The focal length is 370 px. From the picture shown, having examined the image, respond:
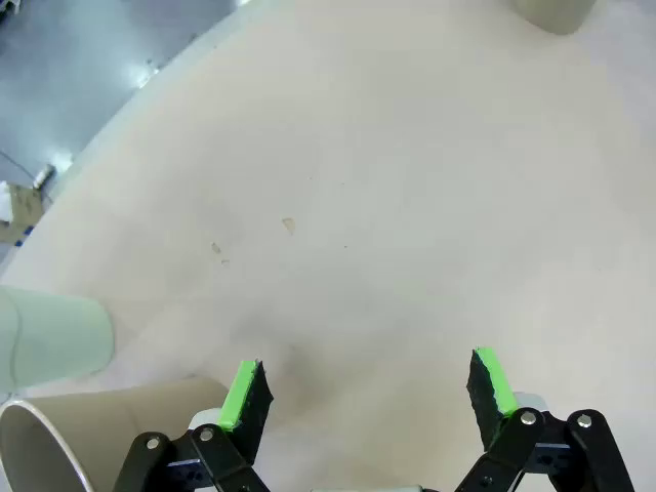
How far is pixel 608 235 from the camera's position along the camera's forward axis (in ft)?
0.697

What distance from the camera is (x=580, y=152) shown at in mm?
224

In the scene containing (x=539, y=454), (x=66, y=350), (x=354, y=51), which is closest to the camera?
(x=539, y=454)

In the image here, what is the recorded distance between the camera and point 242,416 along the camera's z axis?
104 millimetres

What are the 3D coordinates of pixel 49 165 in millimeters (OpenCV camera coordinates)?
(-1609, -505, 1668)

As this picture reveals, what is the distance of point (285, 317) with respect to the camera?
254mm

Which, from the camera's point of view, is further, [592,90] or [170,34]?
[170,34]

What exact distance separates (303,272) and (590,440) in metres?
0.208

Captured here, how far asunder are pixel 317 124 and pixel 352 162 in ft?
0.140

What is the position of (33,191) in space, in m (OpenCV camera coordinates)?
(-1.665, -0.350, 1.598)

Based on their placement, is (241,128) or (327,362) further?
(241,128)

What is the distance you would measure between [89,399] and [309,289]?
0.157 metres

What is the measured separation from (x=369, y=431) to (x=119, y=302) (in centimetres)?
23.1

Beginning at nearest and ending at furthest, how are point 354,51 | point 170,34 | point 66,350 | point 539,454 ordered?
point 539,454, point 66,350, point 354,51, point 170,34

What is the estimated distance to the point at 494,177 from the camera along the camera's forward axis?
0.777 feet

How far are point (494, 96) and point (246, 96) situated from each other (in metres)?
0.200

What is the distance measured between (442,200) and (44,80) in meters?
2.855

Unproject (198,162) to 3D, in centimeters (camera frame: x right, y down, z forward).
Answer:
(-10.8, -7.5, 28.8)

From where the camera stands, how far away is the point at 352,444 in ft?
0.760

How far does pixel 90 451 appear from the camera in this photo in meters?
0.114

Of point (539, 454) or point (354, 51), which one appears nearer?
point (539, 454)

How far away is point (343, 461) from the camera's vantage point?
0.231 meters

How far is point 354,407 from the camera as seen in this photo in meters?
0.235
